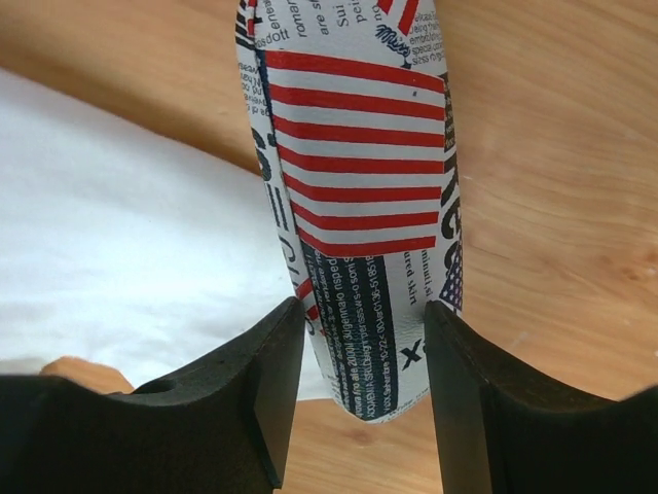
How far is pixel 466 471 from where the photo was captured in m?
0.085

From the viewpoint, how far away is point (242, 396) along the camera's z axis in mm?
77

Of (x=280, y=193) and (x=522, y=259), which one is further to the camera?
(x=522, y=259)

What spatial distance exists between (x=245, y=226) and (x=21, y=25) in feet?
0.337

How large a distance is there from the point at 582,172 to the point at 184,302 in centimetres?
16.8

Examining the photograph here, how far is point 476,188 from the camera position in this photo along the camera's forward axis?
6.69 inches

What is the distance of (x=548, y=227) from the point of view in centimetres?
17.4

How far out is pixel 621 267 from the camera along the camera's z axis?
17.8cm

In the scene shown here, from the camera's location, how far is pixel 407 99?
0.115m

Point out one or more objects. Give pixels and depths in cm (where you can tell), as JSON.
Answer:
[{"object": "white cloth", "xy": [60, 237], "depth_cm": 16.9}, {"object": "glasses case", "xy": [358, 154]}]

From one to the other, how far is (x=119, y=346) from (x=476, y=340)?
167 millimetres

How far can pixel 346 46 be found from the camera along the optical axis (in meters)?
0.108

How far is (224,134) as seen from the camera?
0.174 m

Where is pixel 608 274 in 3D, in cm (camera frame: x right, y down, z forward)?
(12.1, 1.2, 18.1)

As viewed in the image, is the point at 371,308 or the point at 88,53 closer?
the point at 371,308

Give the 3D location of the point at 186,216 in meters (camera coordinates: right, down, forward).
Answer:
(-0.051, -0.011, 0.167)

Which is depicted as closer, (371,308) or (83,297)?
(371,308)

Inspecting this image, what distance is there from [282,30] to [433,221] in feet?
0.215
